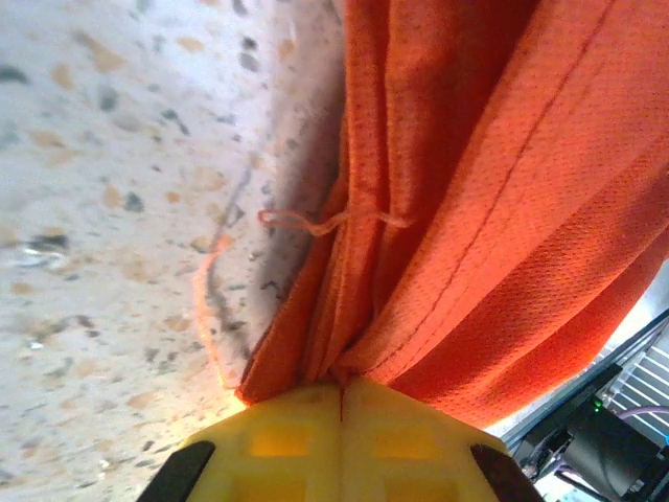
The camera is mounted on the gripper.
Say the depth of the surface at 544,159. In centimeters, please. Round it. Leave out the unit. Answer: 7
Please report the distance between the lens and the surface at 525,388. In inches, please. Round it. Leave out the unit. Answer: 5
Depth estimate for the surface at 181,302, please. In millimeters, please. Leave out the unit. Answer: 61
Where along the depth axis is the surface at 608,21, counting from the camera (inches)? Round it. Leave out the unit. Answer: 2
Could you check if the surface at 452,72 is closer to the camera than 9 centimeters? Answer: Yes.
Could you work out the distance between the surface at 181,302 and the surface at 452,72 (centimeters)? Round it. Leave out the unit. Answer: 5
